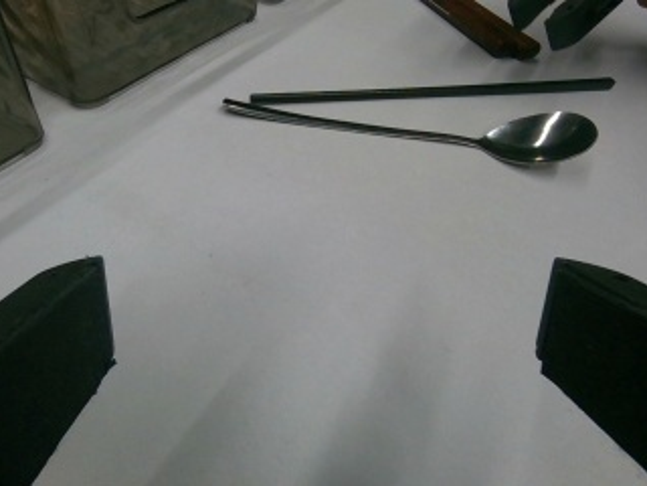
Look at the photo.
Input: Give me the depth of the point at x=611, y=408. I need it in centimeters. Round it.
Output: 7 centimeters.
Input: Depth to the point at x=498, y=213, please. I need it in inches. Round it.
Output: 8 inches.
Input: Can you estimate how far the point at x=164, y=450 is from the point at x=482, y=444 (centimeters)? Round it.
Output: 9 centimeters.
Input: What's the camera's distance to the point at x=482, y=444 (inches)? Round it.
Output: 5 inches.
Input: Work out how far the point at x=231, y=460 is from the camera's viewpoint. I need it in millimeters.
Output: 118 millimeters.
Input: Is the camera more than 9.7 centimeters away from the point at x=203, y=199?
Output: Yes.
